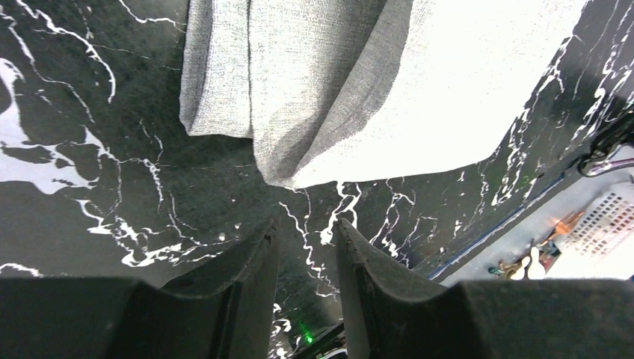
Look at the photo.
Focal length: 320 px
which is nearer, the spot at x=177, y=269 or the spot at x=190, y=23
That would be the spot at x=190, y=23.
Quick one: depth of the spot at x=96, y=93?
12.3 cm, roughly.
How far does the spot at x=235, y=105 sit from the spot at x=177, y=269?
Close to 12.0 cm.
